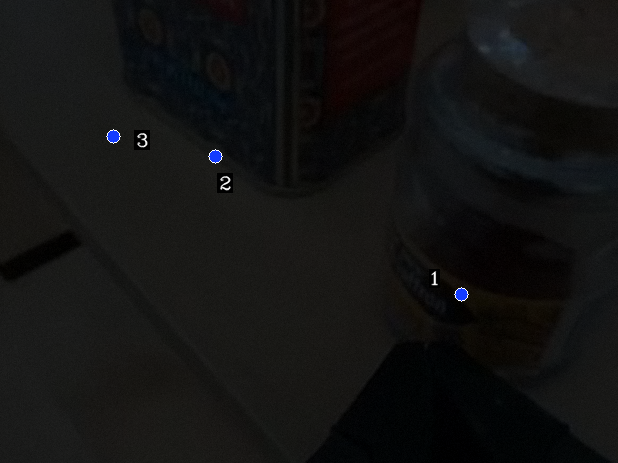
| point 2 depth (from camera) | 15.6 centimetres |
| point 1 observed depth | 10.3 centimetres |
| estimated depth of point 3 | 15.9 centimetres |
